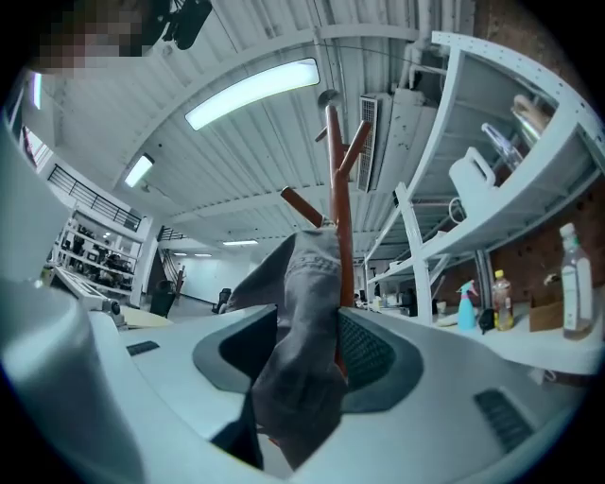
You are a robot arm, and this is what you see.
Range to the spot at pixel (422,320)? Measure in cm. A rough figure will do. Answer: 62 centimeters
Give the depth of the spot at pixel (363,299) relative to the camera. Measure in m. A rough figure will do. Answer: 4.77 meters
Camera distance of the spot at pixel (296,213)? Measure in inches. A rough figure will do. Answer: 123 inches
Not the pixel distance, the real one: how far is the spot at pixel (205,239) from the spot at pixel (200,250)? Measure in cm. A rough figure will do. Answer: 122 centimeters
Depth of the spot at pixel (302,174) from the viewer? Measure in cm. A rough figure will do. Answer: 207 centimeters
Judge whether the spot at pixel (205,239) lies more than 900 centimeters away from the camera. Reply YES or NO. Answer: NO
